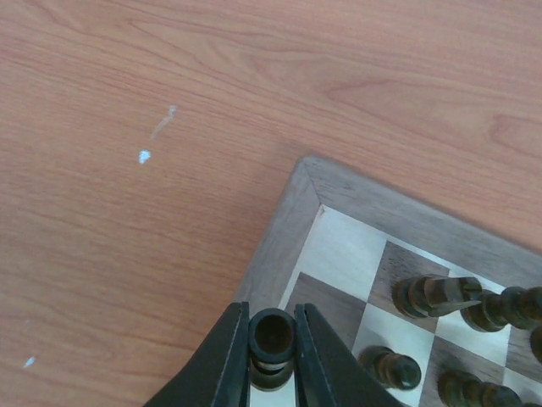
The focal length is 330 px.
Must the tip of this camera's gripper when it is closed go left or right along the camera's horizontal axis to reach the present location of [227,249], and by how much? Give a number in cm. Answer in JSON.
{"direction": "left", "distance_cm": 2.2}

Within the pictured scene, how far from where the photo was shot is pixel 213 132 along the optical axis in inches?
7.46

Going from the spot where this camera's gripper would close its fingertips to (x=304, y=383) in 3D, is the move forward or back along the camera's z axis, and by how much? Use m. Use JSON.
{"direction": "back", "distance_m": 0.020}

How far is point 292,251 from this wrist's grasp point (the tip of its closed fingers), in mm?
51

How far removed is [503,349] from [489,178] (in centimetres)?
10.1

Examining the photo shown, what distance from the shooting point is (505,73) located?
0.226 metres

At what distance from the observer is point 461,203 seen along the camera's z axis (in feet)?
0.613

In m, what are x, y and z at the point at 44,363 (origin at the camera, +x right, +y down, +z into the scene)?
(-0.097, 0.069, 0.142)

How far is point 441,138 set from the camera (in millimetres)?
202

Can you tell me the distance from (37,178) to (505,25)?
1.073 feet

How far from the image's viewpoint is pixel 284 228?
147 mm

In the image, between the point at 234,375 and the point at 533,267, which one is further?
the point at 533,267

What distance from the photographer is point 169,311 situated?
0.504ft

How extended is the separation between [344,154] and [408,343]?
4.10 inches

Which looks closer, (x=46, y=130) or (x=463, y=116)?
(x=46, y=130)

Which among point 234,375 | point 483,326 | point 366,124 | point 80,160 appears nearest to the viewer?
point 234,375

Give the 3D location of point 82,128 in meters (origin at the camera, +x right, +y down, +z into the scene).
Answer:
(-0.104, -0.042, 0.184)

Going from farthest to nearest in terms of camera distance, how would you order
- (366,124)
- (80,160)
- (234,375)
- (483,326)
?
(366,124) > (80,160) > (483,326) > (234,375)

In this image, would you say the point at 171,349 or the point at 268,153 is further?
the point at 268,153

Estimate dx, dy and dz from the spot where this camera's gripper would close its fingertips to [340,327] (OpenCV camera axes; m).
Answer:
(0.028, 0.015, 0.039)

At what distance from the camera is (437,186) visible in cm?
19.0

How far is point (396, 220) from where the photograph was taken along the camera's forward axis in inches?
6.03

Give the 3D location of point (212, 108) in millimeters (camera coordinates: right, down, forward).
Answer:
(-33, -56, 195)

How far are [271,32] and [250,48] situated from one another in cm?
2.1

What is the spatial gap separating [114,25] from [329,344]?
232 mm

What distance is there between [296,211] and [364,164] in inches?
2.54

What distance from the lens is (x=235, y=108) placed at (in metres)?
0.197
